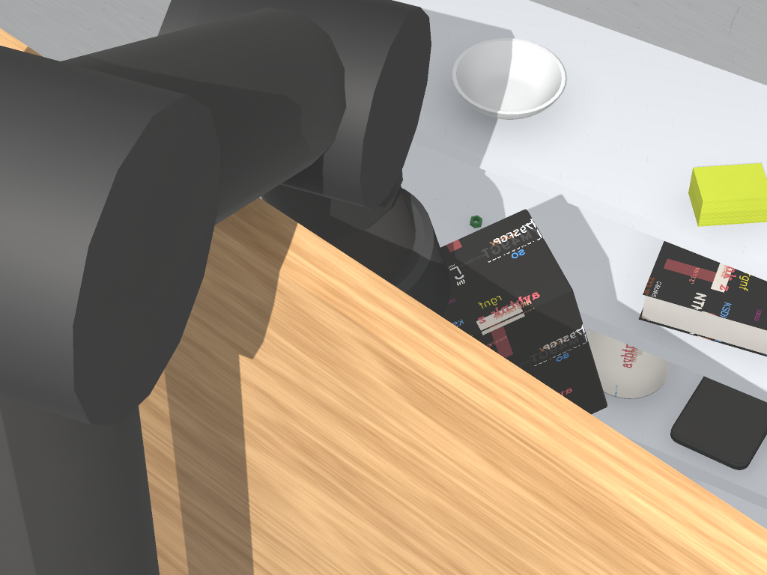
(1) Where along the depth axis is pixel 443,224, counting from the camera (inches)? Answer in JSON.
Solution: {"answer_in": 63.6}
(2) Does pixel 592,332 or pixel 51,56 sit farther from the camera? Answer in JSON.
Solution: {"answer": "pixel 51,56"}
(3) Pixel 346,90 is it farther from camera than pixel 61,537? Answer in JSON.
Solution: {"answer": true}
(4) Pixel 31,262 is how far from the camera (inches)? Answer in JSON.
Solution: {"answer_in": 15.5}
(5) What distance separates pixel 535,297 from the camera (inches)? Answer in JSON.
Solution: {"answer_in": 35.4}
